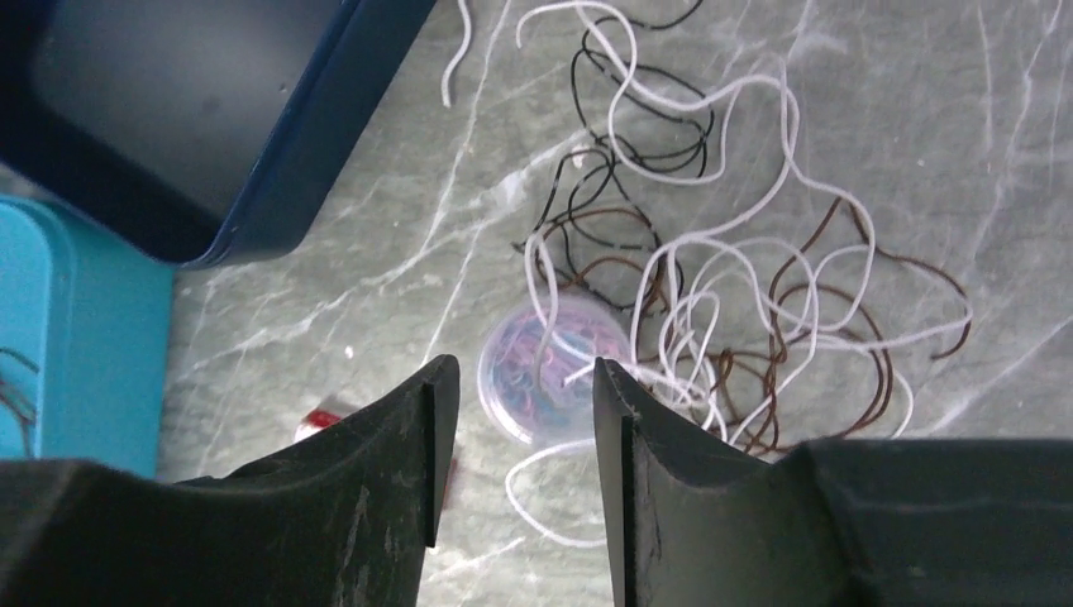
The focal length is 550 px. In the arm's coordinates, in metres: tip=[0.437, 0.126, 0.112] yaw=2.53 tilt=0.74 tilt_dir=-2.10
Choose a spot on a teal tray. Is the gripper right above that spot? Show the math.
Teal tray: at (84, 290)
Going straight down, the gripper lands at: (542, 332)
Error right in the picture ~ -0.182 m
Error up in the picture ~ 0.014 m
Picture right, in the arm's axes = (cos(yaw), sin(yaw)) = (cos(2.53), sin(2.53)) = (-0.819, 0.574)
Picture up, in the arm's axes = (-sin(yaw), cos(yaw)) = (-0.574, -0.819)
Move = error right * picture right + error up * picture up = -0.182 * (-0.819, 0.574) + 0.014 * (-0.574, -0.819) = (0.141, -0.116) m
Goal = tip + move = (0.437, 0.126) + (0.141, -0.116) = (0.578, 0.010) m
Length of the move = sqrt(0.141**2 + (-0.116)**2) = 0.183 m
Lined up (within 0.02 m)? 0.183 >= 0.02, so no
